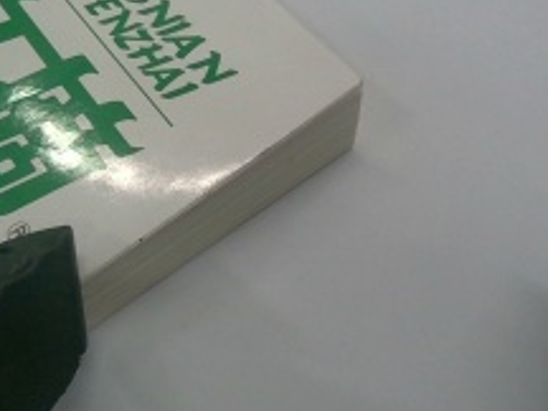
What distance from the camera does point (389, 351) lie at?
10.3 centimetres

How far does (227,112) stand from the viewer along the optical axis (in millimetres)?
110

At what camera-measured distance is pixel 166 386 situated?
104 mm

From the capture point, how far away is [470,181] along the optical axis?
11.7cm

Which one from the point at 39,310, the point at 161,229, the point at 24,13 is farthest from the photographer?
the point at 24,13

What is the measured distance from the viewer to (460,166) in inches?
4.67

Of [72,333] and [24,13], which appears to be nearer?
[72,333]

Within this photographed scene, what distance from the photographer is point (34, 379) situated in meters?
0.07

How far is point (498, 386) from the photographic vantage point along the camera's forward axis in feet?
0.32

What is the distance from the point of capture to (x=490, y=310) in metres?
0.10

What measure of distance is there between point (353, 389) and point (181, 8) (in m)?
0.09

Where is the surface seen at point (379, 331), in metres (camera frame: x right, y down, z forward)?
(0.020, 0.024, 0.105)

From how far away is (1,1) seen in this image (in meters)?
0.13

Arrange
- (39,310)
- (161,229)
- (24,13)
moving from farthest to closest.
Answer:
(24,13), (161,229), (39,310)

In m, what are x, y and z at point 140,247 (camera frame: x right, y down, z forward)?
(-0.023, 0.007, 0.098)

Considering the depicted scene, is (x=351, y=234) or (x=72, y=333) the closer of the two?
(x=72, y=333)

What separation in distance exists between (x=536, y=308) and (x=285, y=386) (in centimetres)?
5.0

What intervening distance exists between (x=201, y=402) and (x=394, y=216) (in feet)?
0.17

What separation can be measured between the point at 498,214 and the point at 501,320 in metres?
0.02

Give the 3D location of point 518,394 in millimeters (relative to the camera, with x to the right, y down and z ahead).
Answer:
(44, 34, 97)

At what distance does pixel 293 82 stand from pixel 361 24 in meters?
0.04

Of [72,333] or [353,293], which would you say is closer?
[72,333]

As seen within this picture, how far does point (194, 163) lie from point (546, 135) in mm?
78
